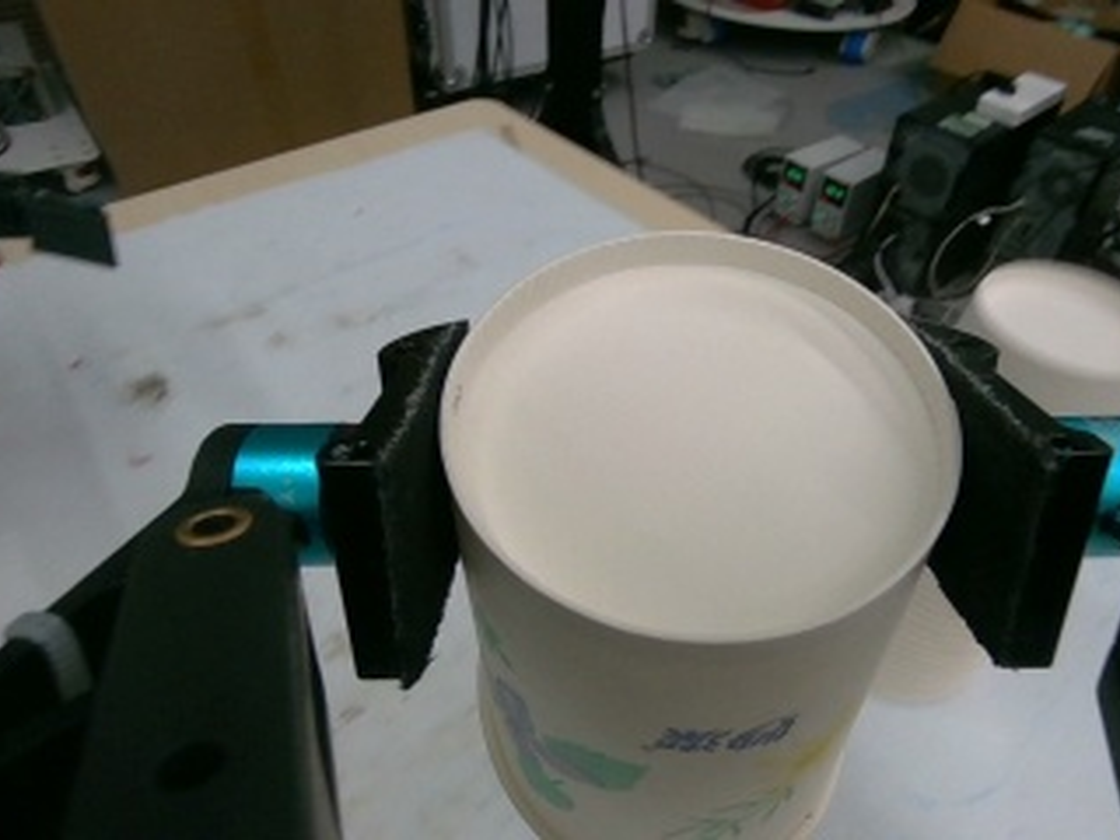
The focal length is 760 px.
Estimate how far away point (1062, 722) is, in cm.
30.8
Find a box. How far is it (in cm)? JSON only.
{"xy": [1118, 50], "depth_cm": 205.3}
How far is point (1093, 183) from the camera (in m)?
1.49
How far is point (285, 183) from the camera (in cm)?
58.8
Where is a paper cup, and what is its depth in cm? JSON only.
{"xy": [698, 432], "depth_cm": 8.8}
